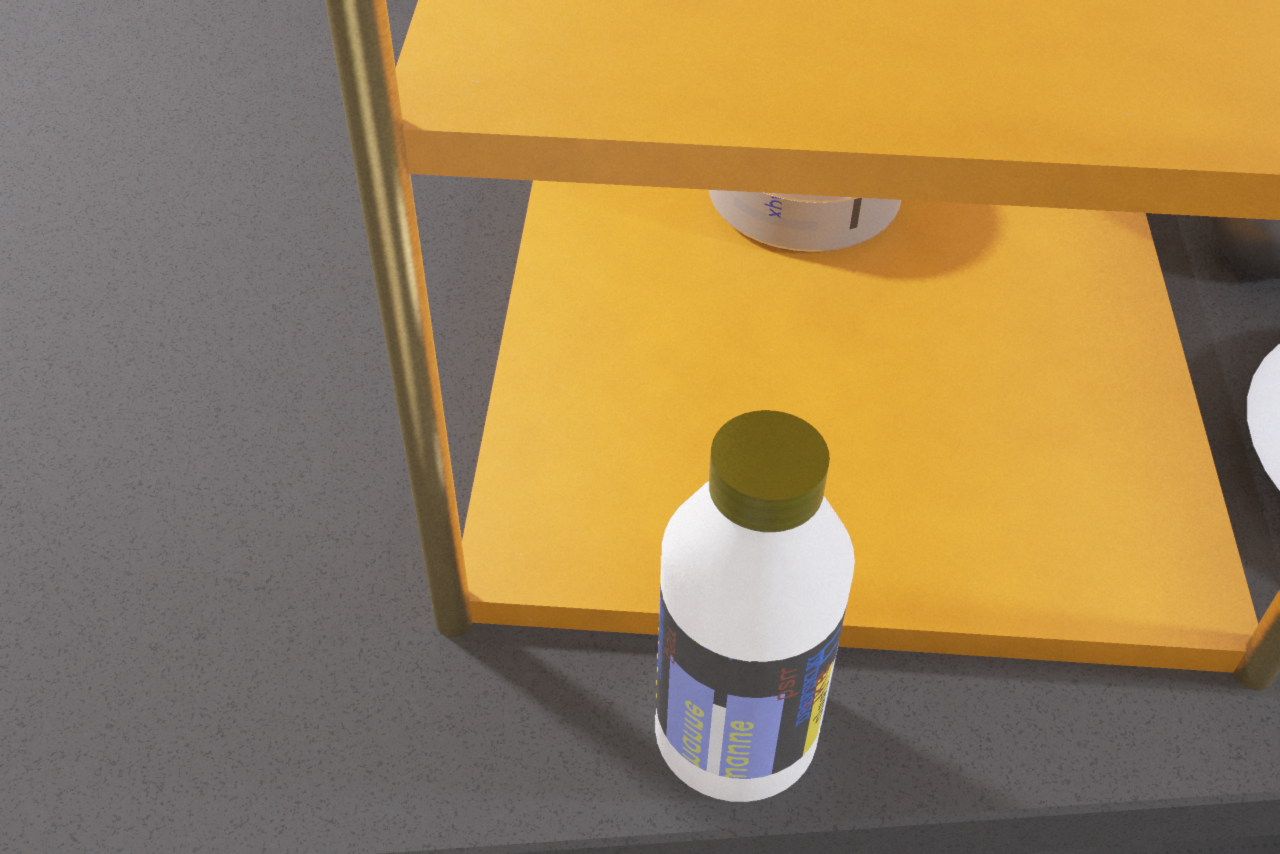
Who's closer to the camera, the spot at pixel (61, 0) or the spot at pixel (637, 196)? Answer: spot at pixel (637, 196)
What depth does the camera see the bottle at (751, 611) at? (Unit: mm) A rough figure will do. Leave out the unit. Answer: 358
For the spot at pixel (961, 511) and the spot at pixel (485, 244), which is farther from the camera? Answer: spot at pixel (485, 244)
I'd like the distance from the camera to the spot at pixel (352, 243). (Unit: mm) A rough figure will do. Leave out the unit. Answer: 606
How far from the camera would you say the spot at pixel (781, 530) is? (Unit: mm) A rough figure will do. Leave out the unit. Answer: 346
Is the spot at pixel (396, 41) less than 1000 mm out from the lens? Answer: Yes.
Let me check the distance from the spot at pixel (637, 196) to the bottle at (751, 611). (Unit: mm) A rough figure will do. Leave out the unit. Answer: 294
